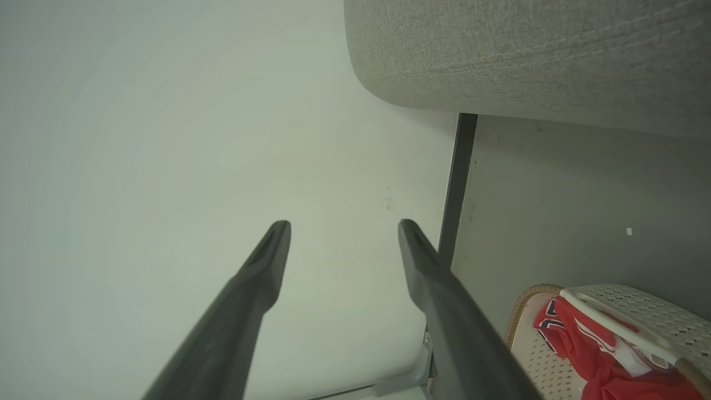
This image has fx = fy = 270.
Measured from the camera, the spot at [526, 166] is 54cm away.
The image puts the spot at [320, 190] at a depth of 62cm.
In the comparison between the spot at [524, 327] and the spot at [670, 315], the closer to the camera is the spot at [670, 315].
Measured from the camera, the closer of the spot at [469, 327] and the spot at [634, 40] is the spot at [469, 327].
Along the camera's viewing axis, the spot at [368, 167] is 63cm out.
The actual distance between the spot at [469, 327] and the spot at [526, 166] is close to 57cm.
